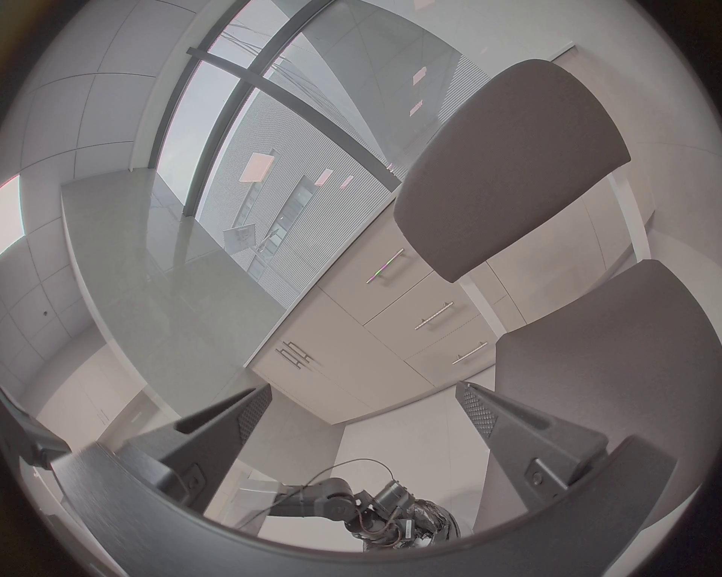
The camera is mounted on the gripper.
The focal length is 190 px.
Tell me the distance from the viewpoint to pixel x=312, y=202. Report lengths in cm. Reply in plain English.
Pixel x=312, y=202 is at a depth of 99.7 centimetres.
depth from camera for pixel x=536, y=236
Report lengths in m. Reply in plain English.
The range from the camera to pixel x=536, y=236 is 0.427 metres.
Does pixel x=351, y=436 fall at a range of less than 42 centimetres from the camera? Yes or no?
no
